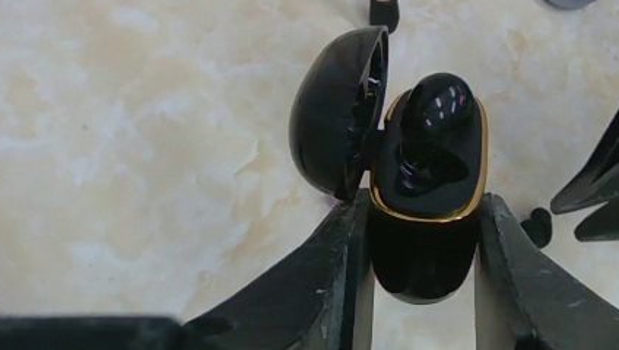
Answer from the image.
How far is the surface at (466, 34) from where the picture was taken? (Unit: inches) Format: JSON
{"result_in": 17.0}
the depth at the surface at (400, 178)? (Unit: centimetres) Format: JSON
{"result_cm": 12.0}
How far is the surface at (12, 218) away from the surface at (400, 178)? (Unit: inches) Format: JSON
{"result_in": 10.2}
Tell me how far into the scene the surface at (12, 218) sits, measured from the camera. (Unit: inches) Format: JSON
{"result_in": 12.9}
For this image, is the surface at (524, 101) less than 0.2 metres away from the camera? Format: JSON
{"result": false}
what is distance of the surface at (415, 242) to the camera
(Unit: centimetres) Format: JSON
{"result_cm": 11.6}
